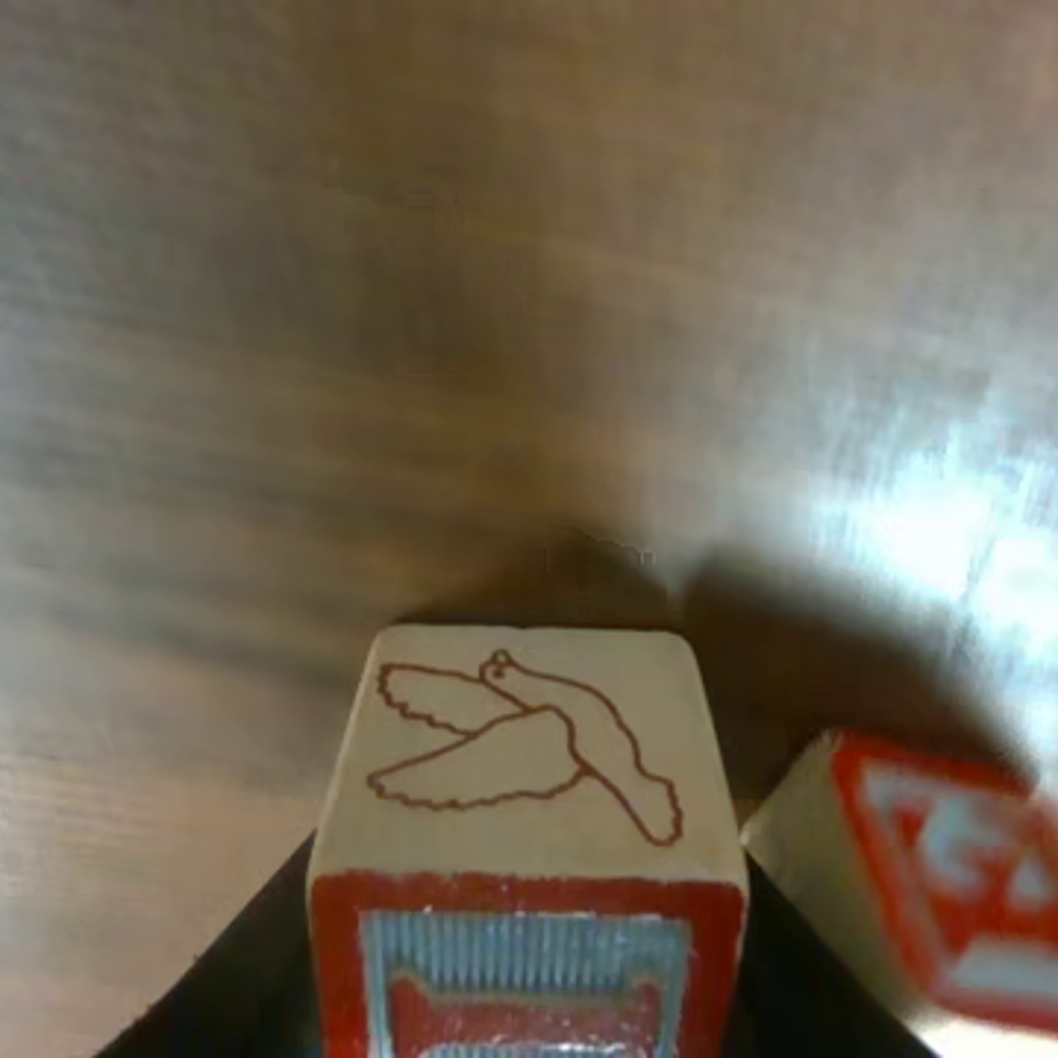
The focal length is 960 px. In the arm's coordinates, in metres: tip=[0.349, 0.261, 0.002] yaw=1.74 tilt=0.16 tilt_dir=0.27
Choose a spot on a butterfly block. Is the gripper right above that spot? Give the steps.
Butterfly block: at (530, 868)
Where the gripper would land: (514, 789)
Error right in the picture ≈ 0.001 m
Error up in the picture ≈ 0.024 m (measured in the arm's xy plane; from this camera angle, the point appears below the landing spot)
Picture right, in the arm's axes = (cos(yaw), sin(yaw)) = (cos(1.74), sin(1.74)) = (-0.168, 0.986)
Picture up, in the arm's axes = (-sin(yaw), cos(yaw)) = (-0.986, -0.168)
Move = error right × picture right + error up × picture up = 0.001 × (-0.168, 0.986) + 0.024 × (-0.986, -0.168) = (-0.024, -0.003) m
New position = tip + move = (0.349, 0.261) + (-0.024, -0.003) = (0.325, 0.258) m
Distance to move = √((-0.024)² + (-0.003)²) = 0.024 m
Lined up (within 0.02 m)? 0.024 ≥ 0.02, so no
